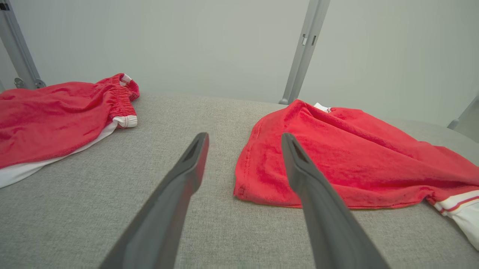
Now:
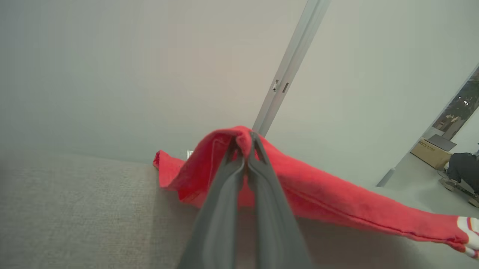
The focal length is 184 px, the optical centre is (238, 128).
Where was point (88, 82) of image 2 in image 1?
[171, 52]
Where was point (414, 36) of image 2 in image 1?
out of view
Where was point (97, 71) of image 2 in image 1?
[176, 43]
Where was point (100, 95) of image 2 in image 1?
[179, 60]
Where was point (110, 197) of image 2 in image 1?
[193, 97]
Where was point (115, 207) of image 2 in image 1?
[196, 99]
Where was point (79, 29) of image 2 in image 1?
[164, 16]
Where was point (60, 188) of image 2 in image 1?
[170, 93]
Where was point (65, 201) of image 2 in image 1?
[174, 96]
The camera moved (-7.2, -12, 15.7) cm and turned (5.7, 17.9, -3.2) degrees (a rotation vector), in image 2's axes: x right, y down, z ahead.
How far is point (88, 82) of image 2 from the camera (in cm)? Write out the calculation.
Match in image 1: (171, 52)
Lens distortion: too large to triangulate
Estimated depth: about 38.1 cm
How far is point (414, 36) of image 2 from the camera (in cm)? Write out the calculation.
Match in image 1: out of view, so can't triangulate
Estimated depth: about 52.2 cm
